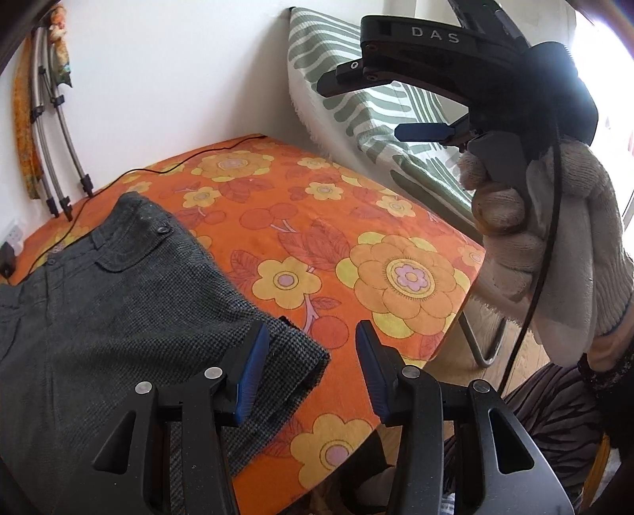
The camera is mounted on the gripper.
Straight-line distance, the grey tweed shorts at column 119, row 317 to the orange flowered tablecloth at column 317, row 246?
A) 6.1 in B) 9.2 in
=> B
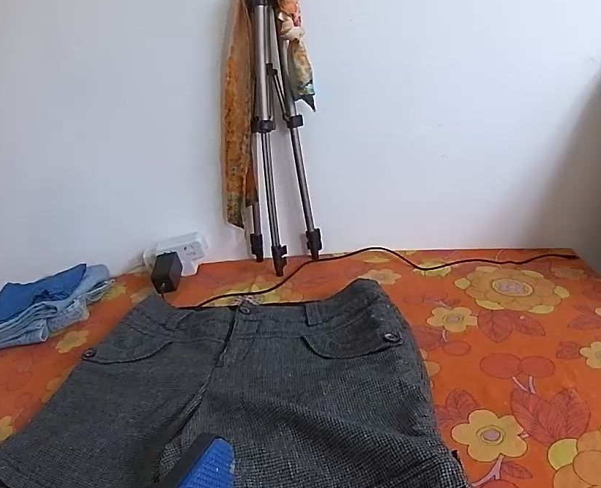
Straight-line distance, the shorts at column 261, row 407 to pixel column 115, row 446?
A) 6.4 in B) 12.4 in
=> A
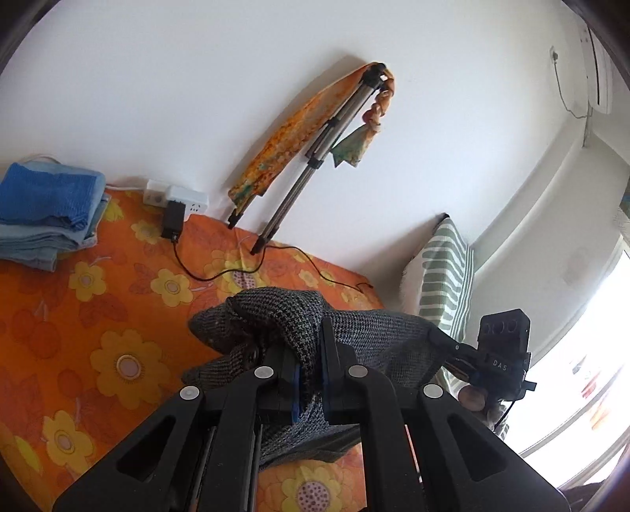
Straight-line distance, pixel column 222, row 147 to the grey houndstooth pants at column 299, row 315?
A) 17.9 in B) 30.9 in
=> A
